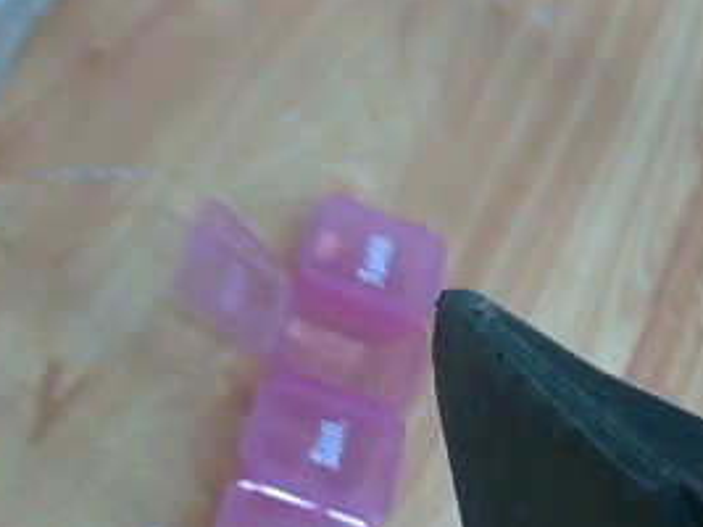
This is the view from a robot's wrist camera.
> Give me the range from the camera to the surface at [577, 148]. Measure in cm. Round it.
36
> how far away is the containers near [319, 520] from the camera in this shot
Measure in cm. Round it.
26
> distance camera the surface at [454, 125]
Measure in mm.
349
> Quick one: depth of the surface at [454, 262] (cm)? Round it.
33
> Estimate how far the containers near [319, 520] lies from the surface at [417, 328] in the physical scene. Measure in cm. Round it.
6
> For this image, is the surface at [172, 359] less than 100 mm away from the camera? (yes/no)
no
